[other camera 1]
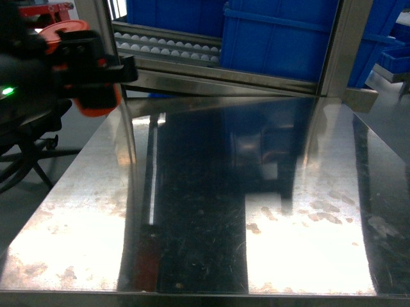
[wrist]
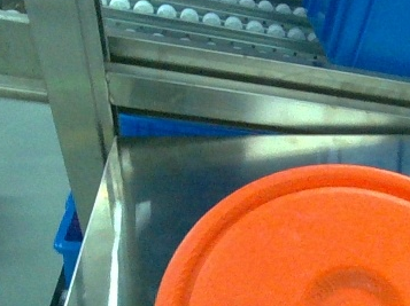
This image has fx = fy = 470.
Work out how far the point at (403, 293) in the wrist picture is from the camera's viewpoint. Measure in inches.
Somewhere near 2.3 in.

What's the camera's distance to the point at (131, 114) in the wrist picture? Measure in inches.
Depth: 23.5 in.

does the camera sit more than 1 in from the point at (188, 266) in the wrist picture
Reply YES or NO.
YES.

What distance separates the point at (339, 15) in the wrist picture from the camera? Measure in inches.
I'd estimate 24.6 in.

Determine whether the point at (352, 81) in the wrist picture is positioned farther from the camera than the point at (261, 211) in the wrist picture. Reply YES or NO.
YES.

